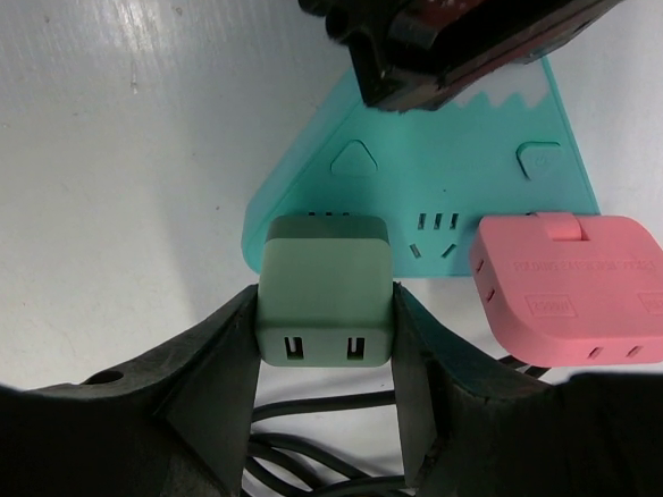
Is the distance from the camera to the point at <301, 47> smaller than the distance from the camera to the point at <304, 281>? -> no
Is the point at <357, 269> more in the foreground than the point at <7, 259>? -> yes
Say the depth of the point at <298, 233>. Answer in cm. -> 14.9 cm, roughly.
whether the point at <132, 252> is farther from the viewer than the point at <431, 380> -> yes
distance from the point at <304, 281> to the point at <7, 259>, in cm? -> Close to 15.4 cm.
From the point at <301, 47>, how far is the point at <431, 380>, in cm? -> ~14.2 cm
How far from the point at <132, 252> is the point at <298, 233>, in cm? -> Straight line: 9.8 cm.
